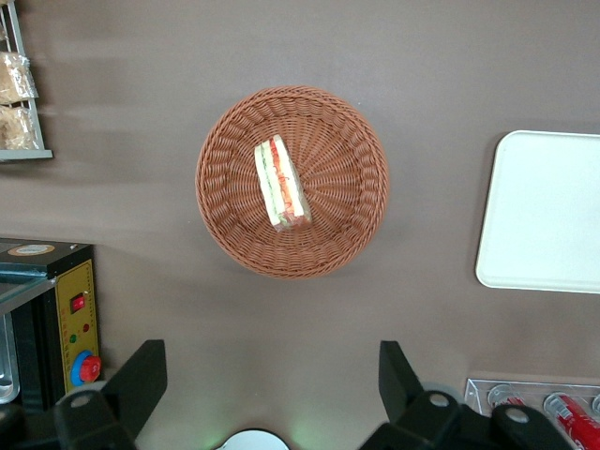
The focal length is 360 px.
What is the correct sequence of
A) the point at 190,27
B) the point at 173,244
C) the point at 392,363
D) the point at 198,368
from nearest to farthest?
the point at 392,363 < the point at 190,27 < the point at 173,244 < the point at 198,368

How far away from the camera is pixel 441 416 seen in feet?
0.318

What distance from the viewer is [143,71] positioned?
571 mm

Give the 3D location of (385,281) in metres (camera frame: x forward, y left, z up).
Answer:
(0.642, -0.147, -0.091)

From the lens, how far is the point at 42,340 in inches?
20.97

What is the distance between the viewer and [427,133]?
58.2 cm

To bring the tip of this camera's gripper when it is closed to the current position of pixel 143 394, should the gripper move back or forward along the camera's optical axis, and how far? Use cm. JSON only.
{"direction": "back", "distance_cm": 3.6}

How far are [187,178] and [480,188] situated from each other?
1.605 feet

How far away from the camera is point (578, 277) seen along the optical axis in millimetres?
631

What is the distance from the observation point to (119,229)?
0.631 metres

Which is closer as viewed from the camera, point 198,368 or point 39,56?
point 39,56

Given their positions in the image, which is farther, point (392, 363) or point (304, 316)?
point (304, 316)

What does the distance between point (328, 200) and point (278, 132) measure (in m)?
0.134

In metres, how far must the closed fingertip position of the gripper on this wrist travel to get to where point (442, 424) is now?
0.085

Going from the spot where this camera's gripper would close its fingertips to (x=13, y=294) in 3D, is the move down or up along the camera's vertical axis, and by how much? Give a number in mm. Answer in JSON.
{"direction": "down", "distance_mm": 31}

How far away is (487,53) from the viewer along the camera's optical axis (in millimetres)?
554

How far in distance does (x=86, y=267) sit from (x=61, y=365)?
156 millimetres

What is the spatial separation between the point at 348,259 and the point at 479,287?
256 mm

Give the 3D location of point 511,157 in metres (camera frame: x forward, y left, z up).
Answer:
(0.586, -0.339, 0.117)

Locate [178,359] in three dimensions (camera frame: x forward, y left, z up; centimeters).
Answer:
(68.8, 23.6, -24.6)

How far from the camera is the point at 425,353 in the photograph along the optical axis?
67.2 centimetres

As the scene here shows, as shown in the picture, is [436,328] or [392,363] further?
[436,328]

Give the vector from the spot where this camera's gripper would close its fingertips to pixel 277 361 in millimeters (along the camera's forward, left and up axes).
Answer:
(520, 34, -195)

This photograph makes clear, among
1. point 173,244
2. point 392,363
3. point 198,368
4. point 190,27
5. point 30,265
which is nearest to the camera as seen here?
point 392,363

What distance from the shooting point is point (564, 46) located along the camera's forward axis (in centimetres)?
54.9

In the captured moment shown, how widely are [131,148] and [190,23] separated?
0.217 meters

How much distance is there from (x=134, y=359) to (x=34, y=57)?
0.652 meters
